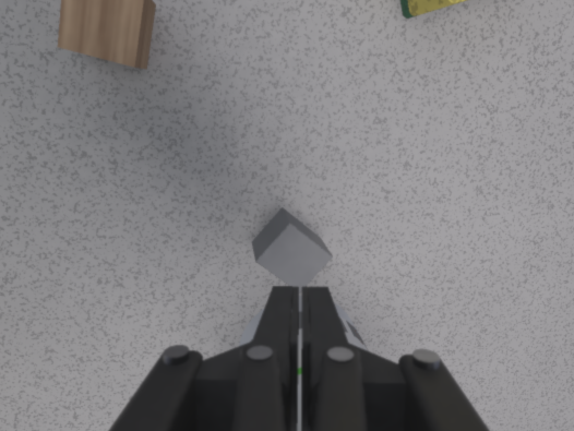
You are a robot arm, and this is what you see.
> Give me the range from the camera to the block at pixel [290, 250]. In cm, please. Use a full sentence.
Seen from the camera, the block at pixel [290, 250] lies at a depth of 17.3 centimeters.
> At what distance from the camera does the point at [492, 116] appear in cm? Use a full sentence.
The camera is separated from the point at [492, 116] by 19.3 centimeters.
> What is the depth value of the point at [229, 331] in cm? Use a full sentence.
Measured from the camera, the point at [229, 331] is 20.9 centimeters away.
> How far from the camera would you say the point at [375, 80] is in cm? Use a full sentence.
The range from the camera to the point at [375, 80] is 17.8 centimeters.
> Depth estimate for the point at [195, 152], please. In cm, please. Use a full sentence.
From the viewpoint of this photo, the point at [195, 152] is 17.5 centimeters away.
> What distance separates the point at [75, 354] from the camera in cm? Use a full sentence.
The point at [75, 354] has a depth from the camera of 19.8 centimeters.
